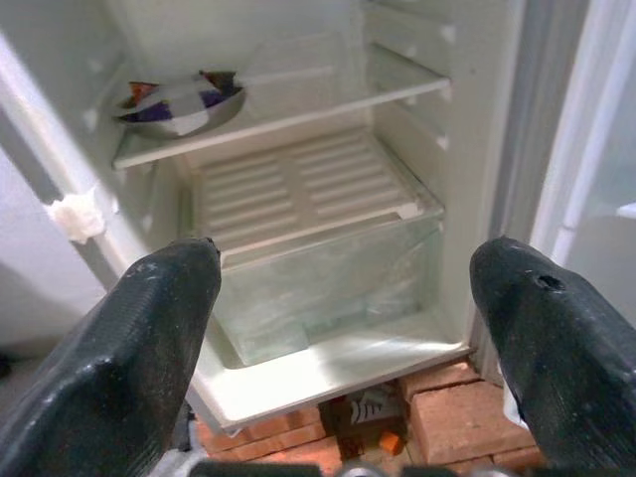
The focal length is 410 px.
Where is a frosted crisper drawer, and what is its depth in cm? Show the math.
Location: (370, 277)
Edges: (218, 321), (436, 261)
Span in the image = √((436 - 218)² + (321 - 261)²) = 226 px
Real span ≈ 36.0 cm
Depth = focal length · real span / span in the image = 410 · 36.0 / 226 = 65.3 cm
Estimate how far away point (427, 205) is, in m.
0.577
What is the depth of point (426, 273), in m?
0.683
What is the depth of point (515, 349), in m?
0.082
